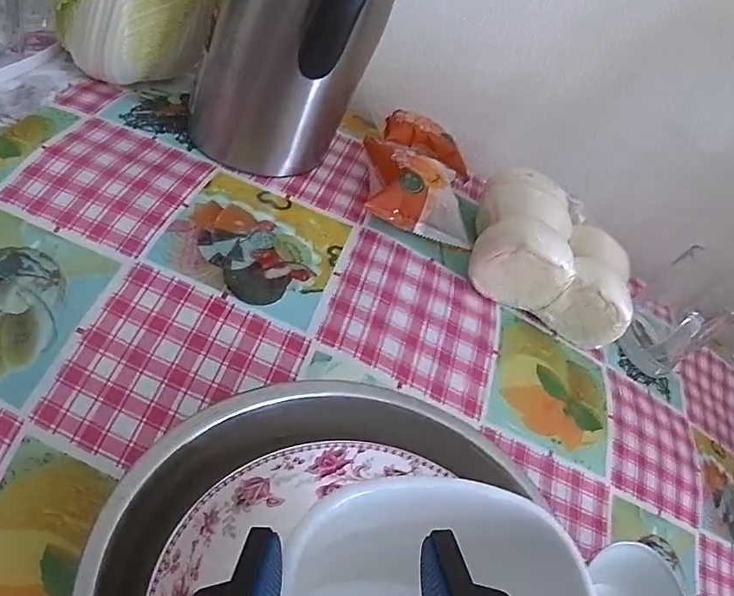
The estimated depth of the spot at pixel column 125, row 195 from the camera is 34 centimetres.
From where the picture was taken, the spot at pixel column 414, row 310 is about 38 centimetres away.
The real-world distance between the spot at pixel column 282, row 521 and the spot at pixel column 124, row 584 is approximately 8 centimetres.
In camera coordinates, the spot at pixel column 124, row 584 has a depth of 16 centimetres.
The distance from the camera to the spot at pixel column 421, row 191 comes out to 41 centimetres.
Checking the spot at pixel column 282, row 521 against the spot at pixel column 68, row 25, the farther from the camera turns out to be the spot at pixel column 68, row 25.
